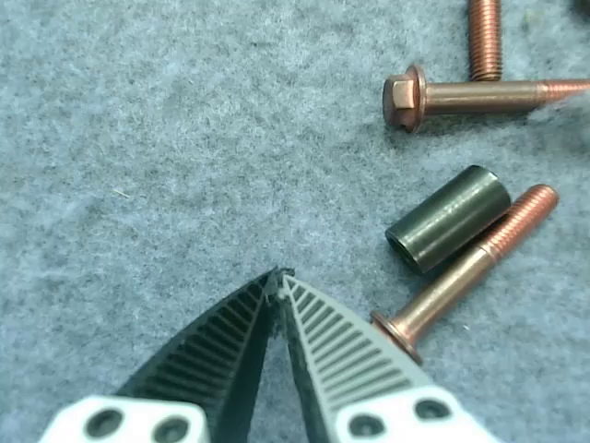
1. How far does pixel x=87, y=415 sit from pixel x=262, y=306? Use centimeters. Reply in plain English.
The distance of pixel x=262, y=306 from pixel x=87, y=415 is about 5.3 cm.
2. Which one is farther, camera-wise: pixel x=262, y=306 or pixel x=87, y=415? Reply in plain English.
Out of pixel x=262, y=306 and pixel x=87, y=415, the one further from the camera is pixel x=262, y=306.
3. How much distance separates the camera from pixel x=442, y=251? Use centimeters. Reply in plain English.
Measured from the camera, pixel x=442, y=251 is 12.2 cm away.
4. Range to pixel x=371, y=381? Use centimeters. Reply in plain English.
Pixel x=371, y=381 has a depth from the camera of 8.6 cm.
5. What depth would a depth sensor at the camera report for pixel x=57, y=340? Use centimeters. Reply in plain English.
The camera's distance to pixel x=57, y=340 comes out to 13.8 cm.
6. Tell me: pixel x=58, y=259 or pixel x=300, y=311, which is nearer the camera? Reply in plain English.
The nearer to the camera, of pixel x=58, y=259 and pixel x=300, y=311, is pixel x=300, y=311.
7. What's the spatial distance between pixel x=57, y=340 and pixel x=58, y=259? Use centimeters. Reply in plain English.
Between pixel x=57, y=340 and pixel x=58, y=259, the distance is 2.6 cm.
